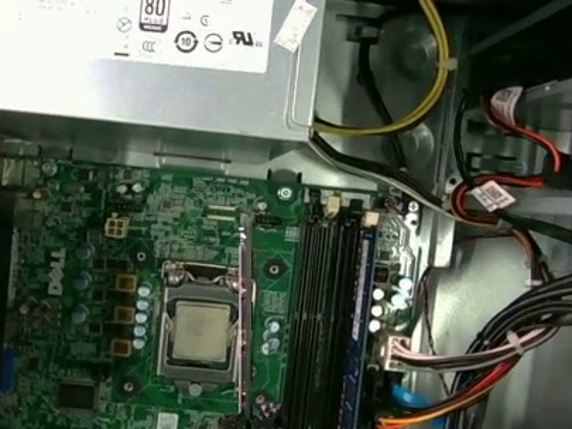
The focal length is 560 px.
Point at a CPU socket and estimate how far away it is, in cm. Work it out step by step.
Position in the image: (198, 325)
Opposite edges: (195, 382), (202, 264)
Size in pixels = √((202 - 195)² + (382 - 264)²) = 118 px
Actual size ≈ 6.6 cm
Depth = focal length · actual size / size in pixels = 560 · 6.6 / 118 = 31.3 cm
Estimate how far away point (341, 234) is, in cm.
30.8
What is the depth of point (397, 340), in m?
0.296
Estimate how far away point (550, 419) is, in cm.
34.3
